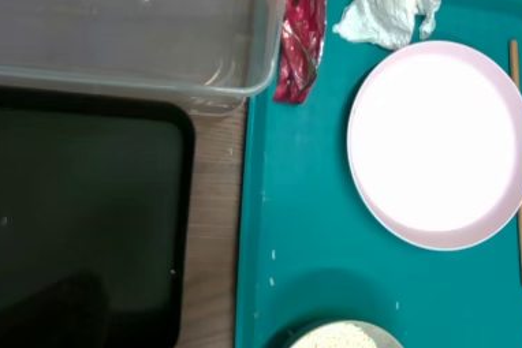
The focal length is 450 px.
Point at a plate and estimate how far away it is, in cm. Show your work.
Location: (439, 128)
Opposite edges: (441, 41), (441, 249)
Size in pixels = 249 - 41 = 208 px
Physical size ≈ 18.9 cm
Distance from the camera = focal length × physical size / size in pixels = 450 × 18.9 / 208 = 40.9 cm
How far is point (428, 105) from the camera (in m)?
0.42
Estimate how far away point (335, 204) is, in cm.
38.7
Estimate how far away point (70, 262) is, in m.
0.33
